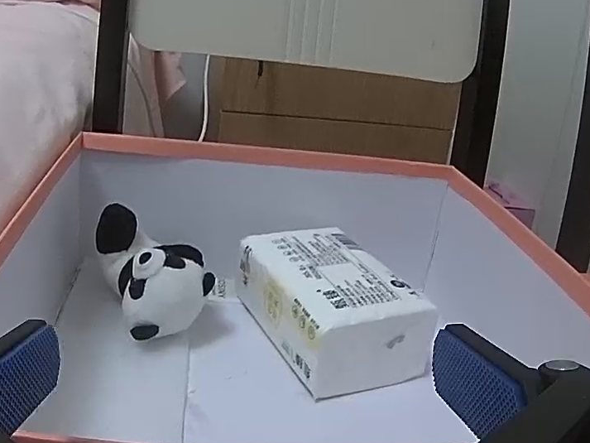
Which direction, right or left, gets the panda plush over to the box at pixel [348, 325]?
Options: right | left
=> right
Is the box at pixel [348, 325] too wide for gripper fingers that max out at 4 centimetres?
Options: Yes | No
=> Yes
